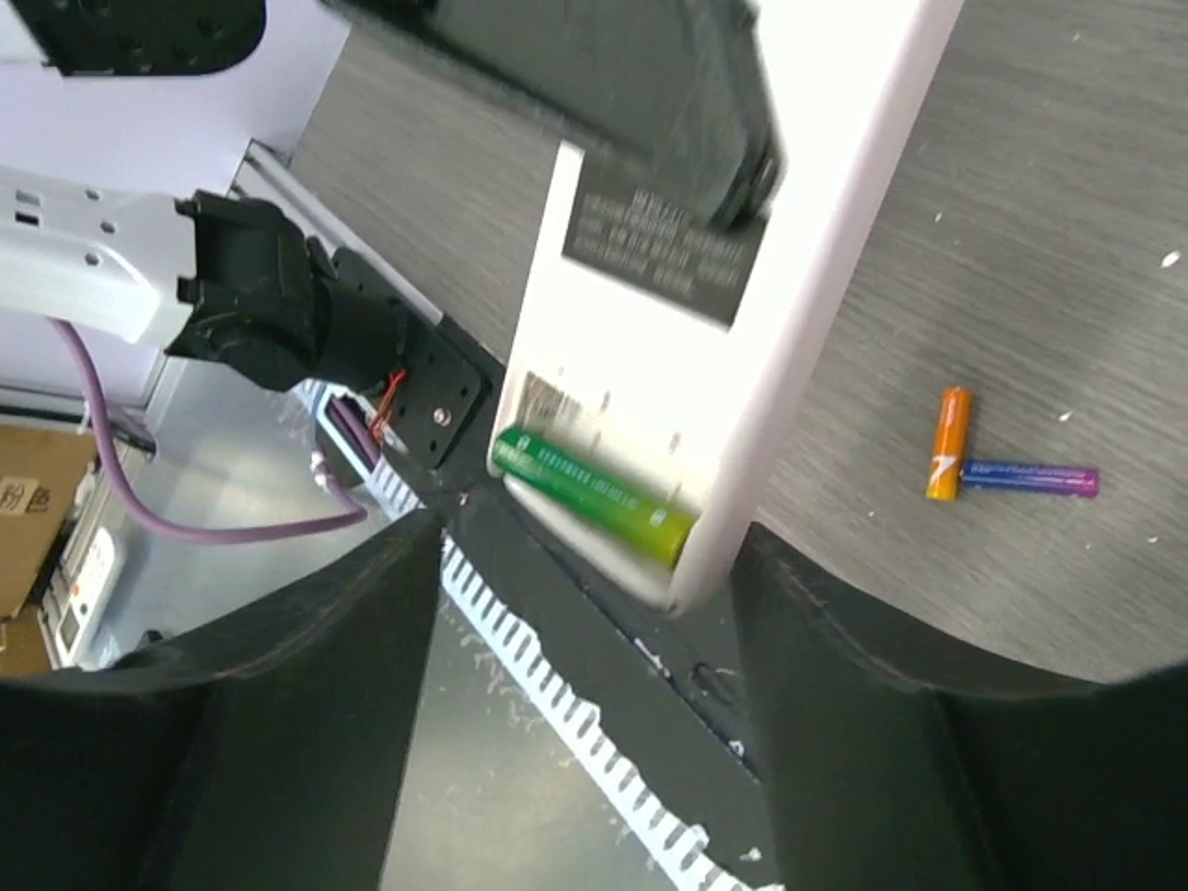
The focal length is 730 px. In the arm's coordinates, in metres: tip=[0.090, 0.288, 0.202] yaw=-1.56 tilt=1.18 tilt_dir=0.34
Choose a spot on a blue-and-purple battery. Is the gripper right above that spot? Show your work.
Blue-and-purple battery: pixel (979, 474)
Where the gripper would land: (583, 532)
Gap right in the picture ≈ 0.043 m
Gap up in the picture ≈ 0.030 m
Picture right, in the arm's axes = (cos(yaw), sin(yaw)) = (cos(-1.56), sin(-1.56)) = (0.011, -1.000)
Picture up, in the arm's axes = (-sin(yaw), cos(yaw)) = (1.000, 0.011)
Move = gap right · picture right + gap up · picture up = 0.043 · (0.011, -1.000) + 0.030 · (1.000, 0.011) = (0.030, -0.043) m
New position = tip + move = (0.090, 0.288) + (0.030, -0.043) = (0.120, 0.245) m
Distance to move = √(0.030² + (-0.043)²) = 0.052 m
Lined up (within 0.02 m)? 0.052 ≥ 0.02, so no
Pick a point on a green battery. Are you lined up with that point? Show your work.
Green battery: pixel (607, 502)
Where the gripper would land: (583, 532)
Gap right in the picture ≈ 0.020 m
Gap up in the picture ≈ 0.003 m
Picture right, in the arm's axes = (cos(yaw), sin(yaw)) = (cos(-1.56), sin(-1.56)) = (0.011, -1.000)
Picture up, in the arm's axes = (-sin(yaw), cos(yaw)) = (1.000, 0.011)
Move = gap right · picture right + gap up · picture up = 0.020 · (0.011, -1.000) + 0.003 · (1.000, 0.011) = (0.003, -0.020) m
New position = tip + move = (0.090, 0.288) + (0.003, -0.020) = (0.093, 0.268) m
Distance to move = √(0.003² + (-0.020)²) = 0.02022 m
Lined up (within 0.02 m)? 0.02022 ≥ 0.02, so no
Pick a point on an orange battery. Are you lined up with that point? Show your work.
Orange battery: pixel (958, 400)
Where the gripper would land: (583, 532)
Gap right in the picture ≈ 0.040 m
Gap up in the picture ≈ 0.059 m
Picture right, in the arm's axes = (cos(yaw), sin(yaw)) = (cos(-1.56), sin(-1.56)) = (0.011, -1.000)
Picture up, in the arm's axes = (-sin(yaw), cos(yaw)) = (1.000, 0.011)
Move = gap right · picture right + gap up · picture up = 0.040 · (0.011, -1.000) + 0.059 · (1.000, 0.011) = (0.059, -0.039) m
New position = tip + move = (0.090, 0.288) + (0.059, -0.039) = (0.149, 0.249) m
Distance to move = √(0.059² + (-0.039)²) = 0.071 m
Lined up (within 0.02 m)? 0.071 ≥ 0.02, so no
